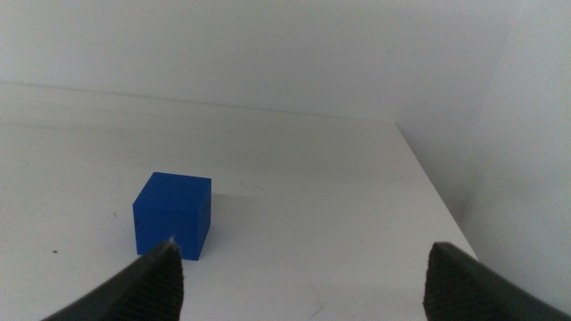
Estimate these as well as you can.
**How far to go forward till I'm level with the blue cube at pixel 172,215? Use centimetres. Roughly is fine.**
18 centimetres.

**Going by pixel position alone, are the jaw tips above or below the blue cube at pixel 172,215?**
Below.

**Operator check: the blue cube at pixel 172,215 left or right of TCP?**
Left.

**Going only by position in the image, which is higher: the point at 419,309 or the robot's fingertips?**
The robot's fingertips.

